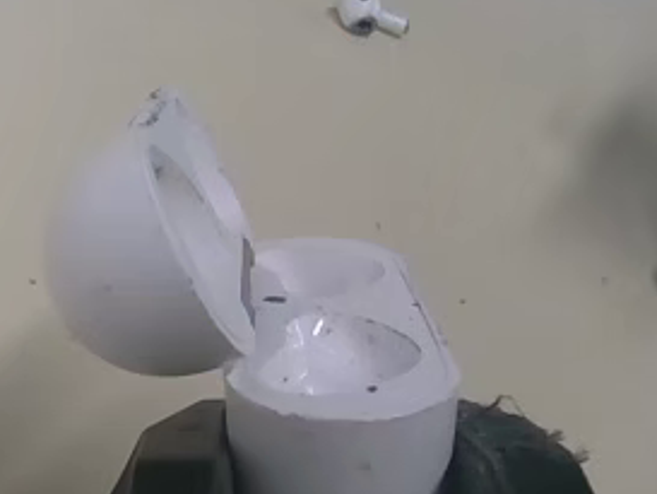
the spot at pixel x=629, y=353 z distance from camera: 26.5 cm.
distance camera to the spot at pixel x=10, y=396: 16.1 cm.
closest between the spot at pixel x=484, y=263 and the spot at pixel x=330, y=345: The spot at pixel x=330, y=345.
the spot at pixel x=638, y=109 to the spot at pixel x=641, y=307 straight line: 14.5 cm.
